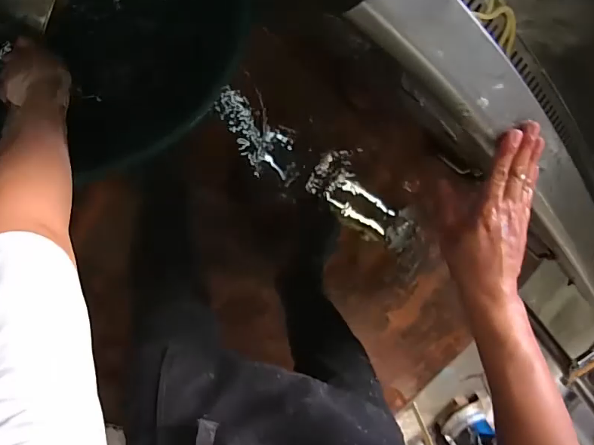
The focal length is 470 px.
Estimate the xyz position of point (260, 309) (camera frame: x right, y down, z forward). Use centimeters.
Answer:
(-11.4, 27.4, 145.2)

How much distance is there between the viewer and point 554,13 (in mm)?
436

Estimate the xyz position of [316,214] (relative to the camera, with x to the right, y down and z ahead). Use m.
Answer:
(0.059, -0.024, 1.413)

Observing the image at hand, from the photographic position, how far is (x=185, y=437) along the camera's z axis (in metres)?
0.525

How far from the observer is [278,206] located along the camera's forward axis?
1.537 metres

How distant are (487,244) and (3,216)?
0.420 m

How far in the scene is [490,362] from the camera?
1.330 feet

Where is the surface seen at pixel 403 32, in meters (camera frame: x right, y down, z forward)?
(0.084, -0.143, 0.325)

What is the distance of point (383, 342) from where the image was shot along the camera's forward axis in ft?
6.393

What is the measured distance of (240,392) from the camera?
593 millimetres

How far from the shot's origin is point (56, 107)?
44.1cm

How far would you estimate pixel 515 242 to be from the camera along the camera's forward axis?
424mm

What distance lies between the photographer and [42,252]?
296 mm
